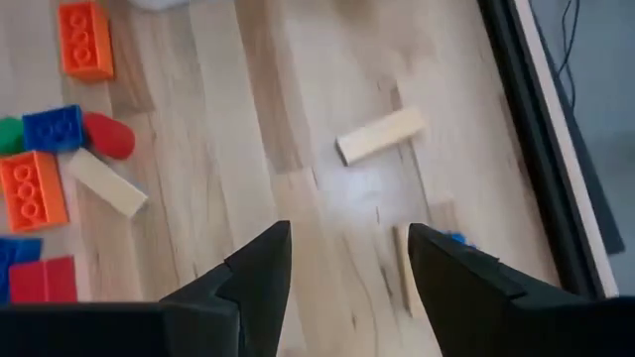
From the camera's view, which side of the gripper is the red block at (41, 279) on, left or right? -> left
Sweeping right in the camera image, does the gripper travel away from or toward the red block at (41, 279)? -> away from
